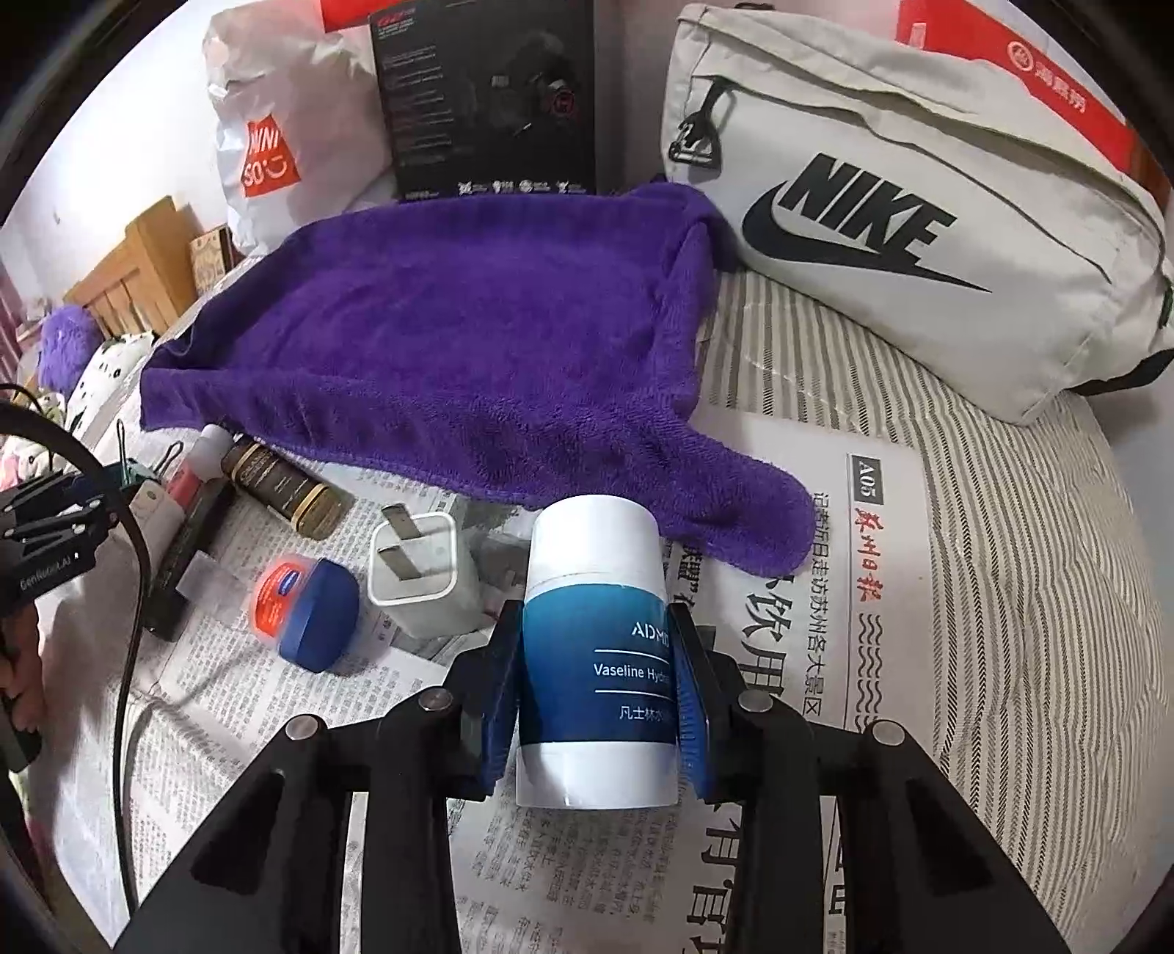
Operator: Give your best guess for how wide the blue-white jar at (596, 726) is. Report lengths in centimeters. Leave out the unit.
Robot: 3.3
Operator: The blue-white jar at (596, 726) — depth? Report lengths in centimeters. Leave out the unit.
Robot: 8.0
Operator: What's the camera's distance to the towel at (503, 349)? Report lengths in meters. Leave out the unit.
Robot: 0.200
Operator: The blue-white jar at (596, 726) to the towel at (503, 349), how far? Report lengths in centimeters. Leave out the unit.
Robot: 17.1
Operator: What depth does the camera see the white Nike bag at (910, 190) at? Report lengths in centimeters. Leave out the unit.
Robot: 14.4
